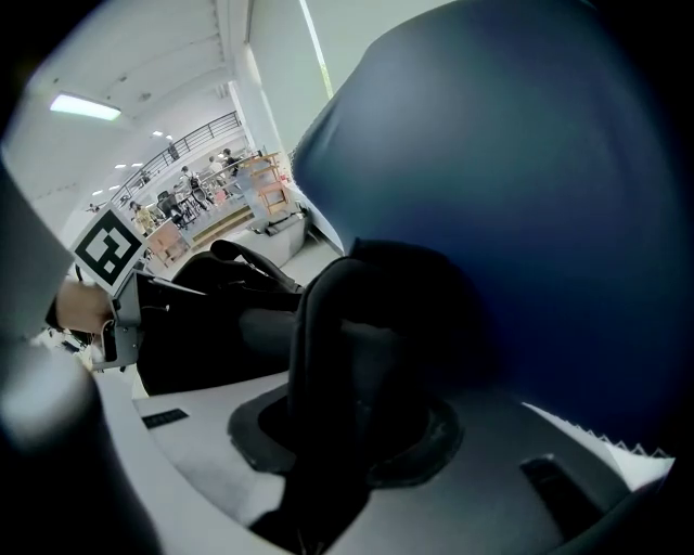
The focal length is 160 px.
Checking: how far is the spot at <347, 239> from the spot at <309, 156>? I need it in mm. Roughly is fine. 153
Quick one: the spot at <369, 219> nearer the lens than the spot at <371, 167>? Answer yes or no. no
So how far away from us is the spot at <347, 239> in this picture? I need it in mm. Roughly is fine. 290
